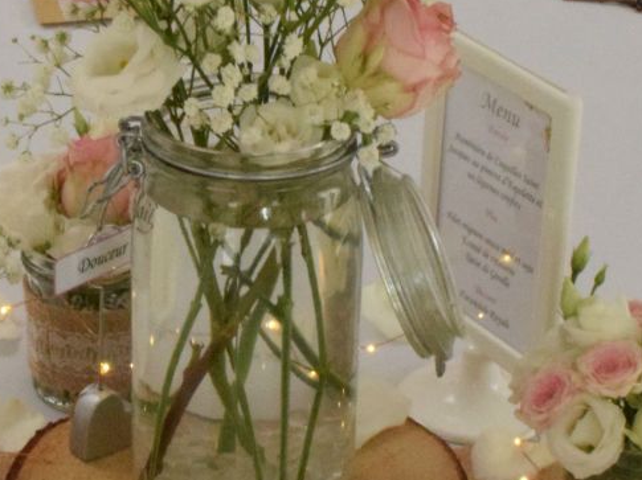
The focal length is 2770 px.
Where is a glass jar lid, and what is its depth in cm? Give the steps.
Location: (409, 262)
Edges: (385, 148), (441, 373)
Size in the image = √((441 − 385)² + (373 − 148)²) = 232 px
Physical size ≈ 11.4 cm
Depth = focal length × physical size ÷ size in the image = 2770 × 11.4 ÷ 232 = 136.1 cm
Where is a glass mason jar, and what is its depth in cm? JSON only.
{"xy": [245, 335], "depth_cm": 135.8}
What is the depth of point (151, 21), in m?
1.26
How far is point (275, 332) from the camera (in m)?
1.36
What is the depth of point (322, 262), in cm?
134.9
